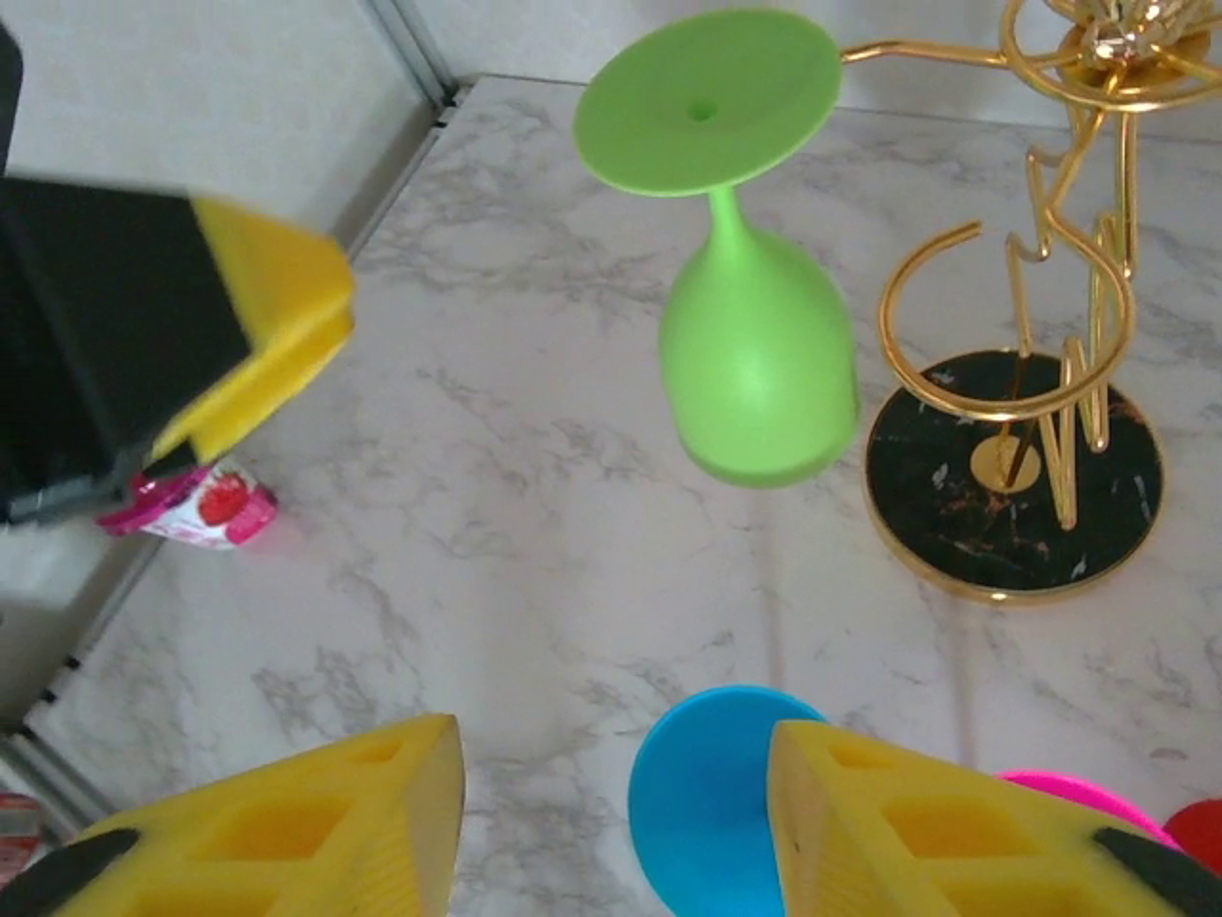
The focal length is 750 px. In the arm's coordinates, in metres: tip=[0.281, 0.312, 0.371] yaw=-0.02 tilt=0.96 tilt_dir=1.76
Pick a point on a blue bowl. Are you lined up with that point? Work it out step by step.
Blue bowl: pixel (697, 784)
Going straight down, the gripper lands at: (816, 845)
Gap right in the picture ≈ -0.029 m
Gap up in the picture ≈ 0.015 m
Picture right, in the arm's axes = (cos(yaw), sin(yaw)) = (cos(-0.02), sin(-0.02)) = (1.000, -0.020)
Picture up, in the arm's axes = (-sin(yaw), cos(yaw)) = (0.020, 1.000)
Move = gap right × picture right + gap up × picture up = -0.029 × (1.000, -0.020) + 0.015 × (0.020, 1.000) = (-0.029, 0.016) m
Goal = tip + move = (0.281, 0.312) + (-0.029, 0.016) = (0.252, 0.328) m
Length of the move = √((-0.029)² + 0.016²) = 0.033 m
Lined up (within 0.02 m)? 0.033 ≥ 0.02, so no
